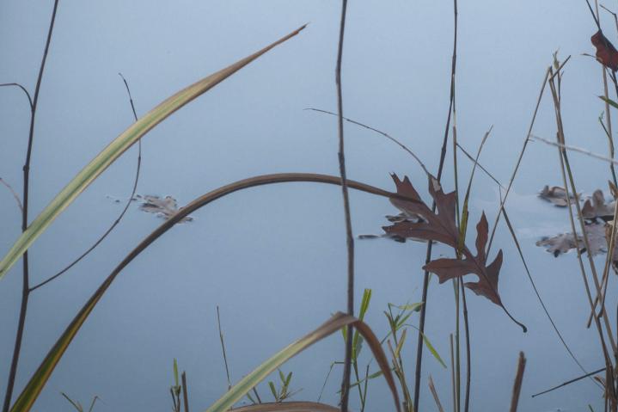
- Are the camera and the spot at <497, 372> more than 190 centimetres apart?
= No
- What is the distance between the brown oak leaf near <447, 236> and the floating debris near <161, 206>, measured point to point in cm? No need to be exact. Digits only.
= 52
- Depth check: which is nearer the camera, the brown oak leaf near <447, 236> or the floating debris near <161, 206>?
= brown oak leaf
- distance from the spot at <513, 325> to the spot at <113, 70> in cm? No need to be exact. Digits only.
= 69
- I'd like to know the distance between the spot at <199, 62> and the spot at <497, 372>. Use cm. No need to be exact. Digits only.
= 62
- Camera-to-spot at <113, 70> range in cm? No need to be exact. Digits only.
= 110
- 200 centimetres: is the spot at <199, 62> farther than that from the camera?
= No
